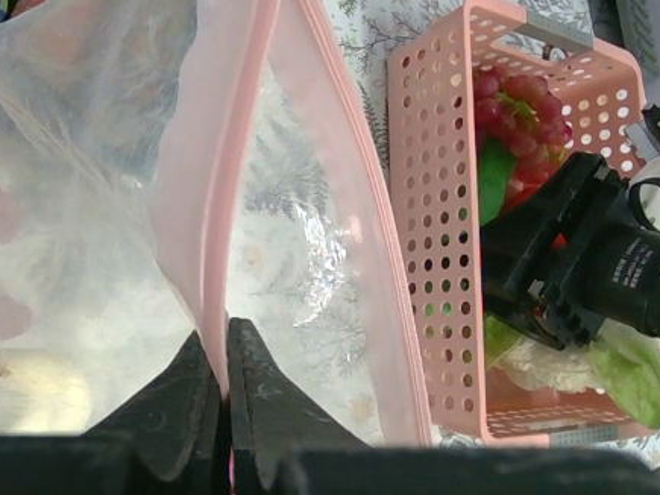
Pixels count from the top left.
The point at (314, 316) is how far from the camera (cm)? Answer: 43.5 cm
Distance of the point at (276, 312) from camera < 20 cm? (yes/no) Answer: no
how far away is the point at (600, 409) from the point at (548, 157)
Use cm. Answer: 19.0 cm
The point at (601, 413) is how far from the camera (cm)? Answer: 48.2 cm
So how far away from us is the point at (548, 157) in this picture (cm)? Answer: 53.2 cm
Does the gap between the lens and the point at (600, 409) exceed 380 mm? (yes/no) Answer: yes
